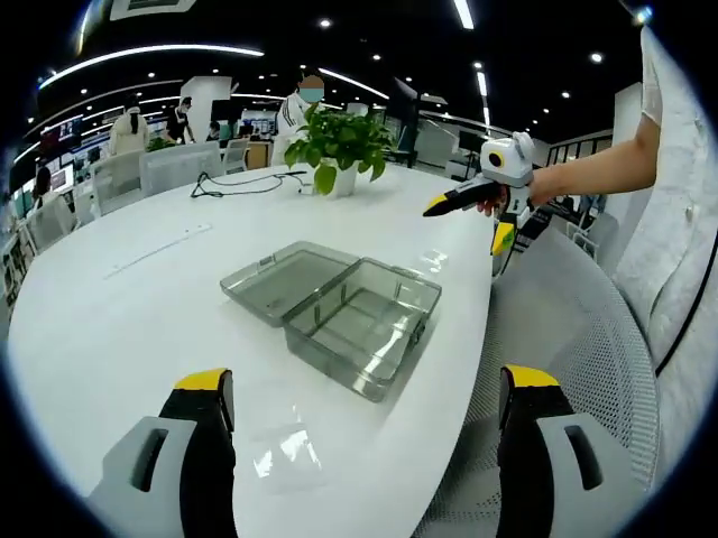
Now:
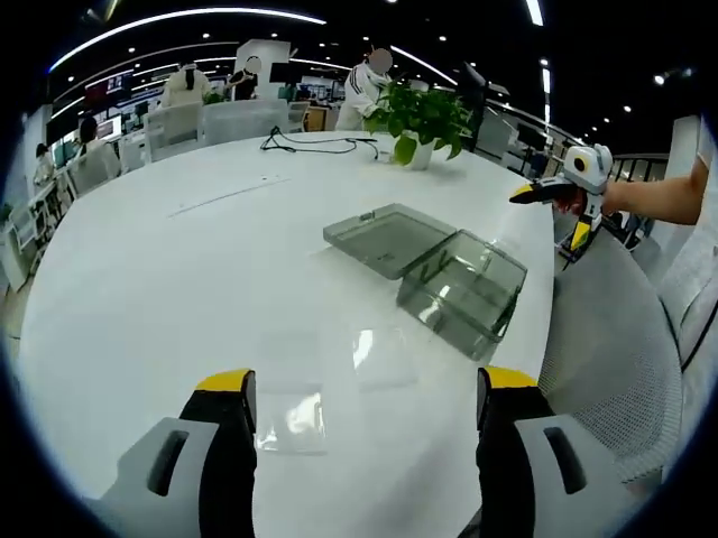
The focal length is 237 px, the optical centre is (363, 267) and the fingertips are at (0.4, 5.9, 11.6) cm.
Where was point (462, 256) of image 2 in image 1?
[370, 285]
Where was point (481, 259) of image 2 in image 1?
[391, 285]
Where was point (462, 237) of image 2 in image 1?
[365, 265]
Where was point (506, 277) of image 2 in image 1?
[419, 300]
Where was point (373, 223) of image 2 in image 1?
[274, 267]
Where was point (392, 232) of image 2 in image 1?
[293, 273]
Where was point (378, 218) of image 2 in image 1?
[280, 259]
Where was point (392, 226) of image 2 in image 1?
[296, 266]
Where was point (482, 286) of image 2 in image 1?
[393, 314]
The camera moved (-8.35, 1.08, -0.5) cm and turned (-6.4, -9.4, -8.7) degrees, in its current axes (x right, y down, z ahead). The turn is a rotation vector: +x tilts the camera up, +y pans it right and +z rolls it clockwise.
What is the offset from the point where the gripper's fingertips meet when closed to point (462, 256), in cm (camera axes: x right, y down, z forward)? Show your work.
Match in image 1: (370, 285)
Lens distortion: too large to triangulate
Depth by eye ≈ 32.8 cm
Right of the camera ≈ 14.6 cm
Down from the camera ≈ -1.7 cm
Offset = (right, down, depth) - fingertips = (14.6, -1.7, 32.8) - (0.4, 5.9, 11.6) = (14.2, -7.6, 21.2) cm
Would closing now pinch that exact spot? no
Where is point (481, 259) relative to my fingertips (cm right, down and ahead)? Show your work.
Match in image 1: (391, 285)
Lens distortion: too large to triangulate
Depth by eye ≈ 30.9 cm
Right of the camera ≈ 16.9 cm
Down from the camera ≈ -1.2 cm
Offset = (right, down, depth) - fingertips = (16.9, -1.2, 30.9) - (0.4, 5.9, 11.6) = (16.5, -7.1, 19.3) cm
Would closing now pinch that exact spot? no
